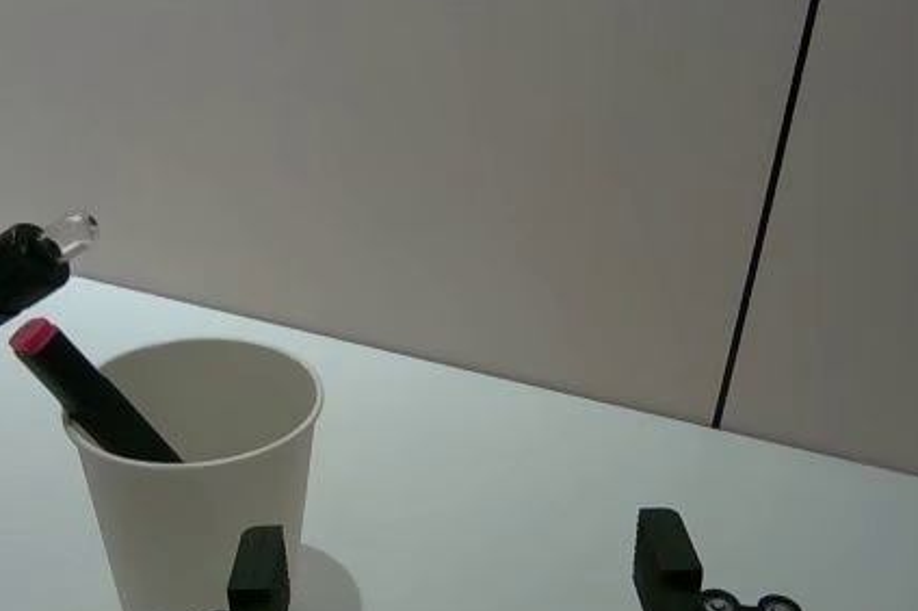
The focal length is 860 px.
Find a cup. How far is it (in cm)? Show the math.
Location: (208, 521)
Edge pixels: (94, 509), (311, 441)
Apparent span = sqrt((311 - 94)**2 + (509 - 441)**2) = 227 px
Actual span ~ 7.7 cm
Depth = focal length * actual span / apparent span = 860 * 7.7 / 227 = 29.2 cm
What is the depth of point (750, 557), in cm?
42.0
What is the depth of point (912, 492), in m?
0.473
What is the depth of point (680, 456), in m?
0.493
